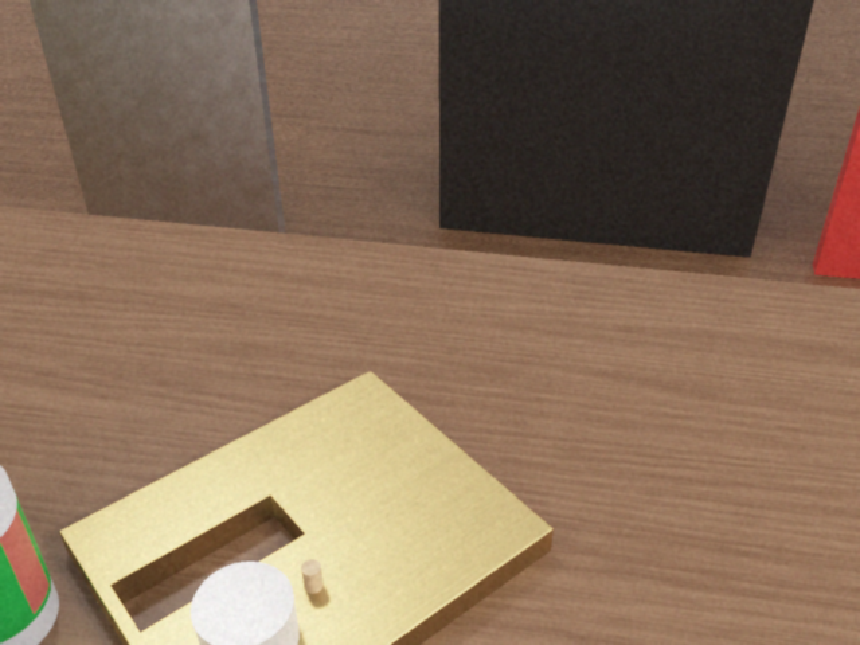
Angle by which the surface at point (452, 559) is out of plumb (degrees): 90
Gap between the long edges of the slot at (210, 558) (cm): 3.3
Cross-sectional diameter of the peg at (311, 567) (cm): 0.9
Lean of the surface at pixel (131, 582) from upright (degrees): 1
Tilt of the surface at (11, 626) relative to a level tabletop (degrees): 90
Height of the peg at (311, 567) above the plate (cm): 1.4
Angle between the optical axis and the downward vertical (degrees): 52
